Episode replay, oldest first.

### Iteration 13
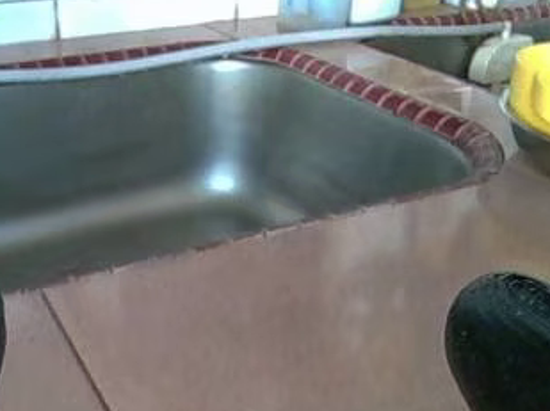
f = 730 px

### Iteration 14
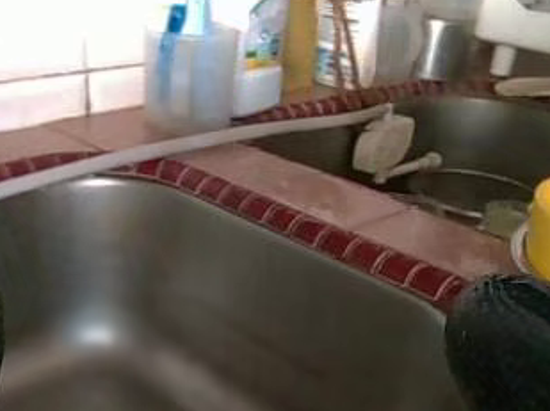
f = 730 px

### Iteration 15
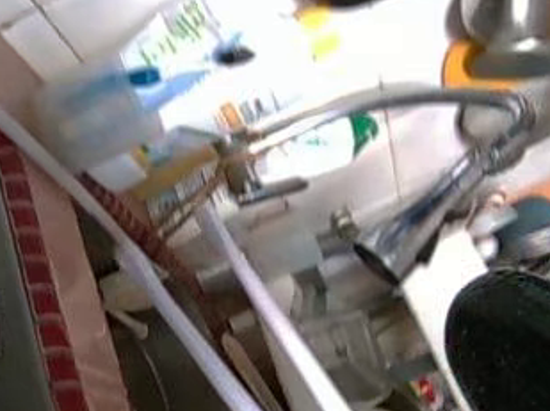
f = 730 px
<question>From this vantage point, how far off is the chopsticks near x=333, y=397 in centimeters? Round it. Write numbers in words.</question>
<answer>Twenty centimetres.</answer>
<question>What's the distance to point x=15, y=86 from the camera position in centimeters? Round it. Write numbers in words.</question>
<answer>Fifty centimetres.</answer>
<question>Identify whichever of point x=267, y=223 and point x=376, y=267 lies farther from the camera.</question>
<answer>Point x=267, y=223.</answer>
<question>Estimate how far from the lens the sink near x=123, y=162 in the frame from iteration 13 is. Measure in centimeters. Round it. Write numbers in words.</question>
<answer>Sixty-six centimetres.</answer>
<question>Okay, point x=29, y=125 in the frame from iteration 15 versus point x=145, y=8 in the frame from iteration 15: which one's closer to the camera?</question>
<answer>Point x=29, y=125 in the frame from iteration 15.</answer>
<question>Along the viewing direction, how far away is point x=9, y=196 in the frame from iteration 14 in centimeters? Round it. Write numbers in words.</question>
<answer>Forty-four centimetres.</answer>
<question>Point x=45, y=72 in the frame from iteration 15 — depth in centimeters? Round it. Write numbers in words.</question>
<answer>Fifty-seven centimetres.</answer>
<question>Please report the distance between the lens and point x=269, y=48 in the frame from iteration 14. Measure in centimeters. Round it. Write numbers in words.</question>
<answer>Sixty-two centimetres.</answer>
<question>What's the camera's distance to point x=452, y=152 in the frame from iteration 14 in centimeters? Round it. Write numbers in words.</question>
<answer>Eighty-five centimetres.</answer>
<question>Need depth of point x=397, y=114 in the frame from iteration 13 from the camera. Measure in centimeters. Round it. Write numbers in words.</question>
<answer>Fifty-six centimetres.</answer>
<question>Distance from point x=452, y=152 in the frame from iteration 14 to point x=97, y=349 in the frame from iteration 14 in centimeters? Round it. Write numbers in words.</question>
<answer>Fifty centimetres.</answer>
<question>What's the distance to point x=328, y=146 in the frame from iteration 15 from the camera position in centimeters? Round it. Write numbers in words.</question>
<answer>Seventy-five centimetres.</answer>
